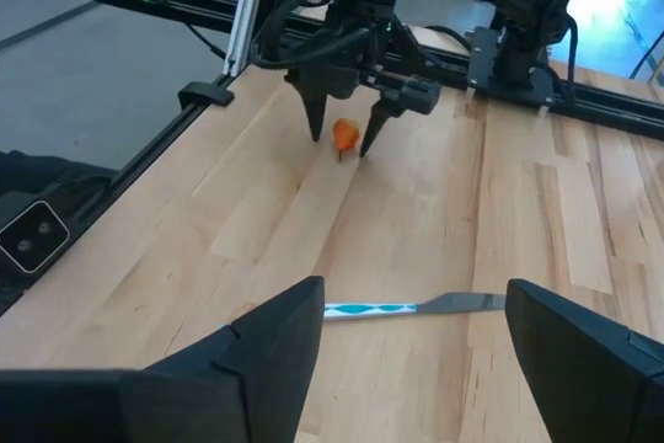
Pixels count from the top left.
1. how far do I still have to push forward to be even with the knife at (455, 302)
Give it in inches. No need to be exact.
About 8 inches, forward only.
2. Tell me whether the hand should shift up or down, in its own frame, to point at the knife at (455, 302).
It's down in the gripper's frame.
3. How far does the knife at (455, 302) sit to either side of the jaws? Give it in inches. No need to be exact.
2 inches right.
